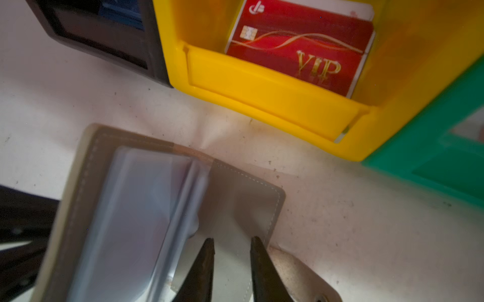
Lateral offset direction of the red card relative to the TCP: left or right?
right
sideways + vertical offset from gripper axis to the yellow plastic bin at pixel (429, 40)
(in centimeters)
6.6 centimeters right, 9.3 centimeters up
how far ahead of the gripper tips is the red card along its axis
(in centimeters)
about 7.0 centimeters
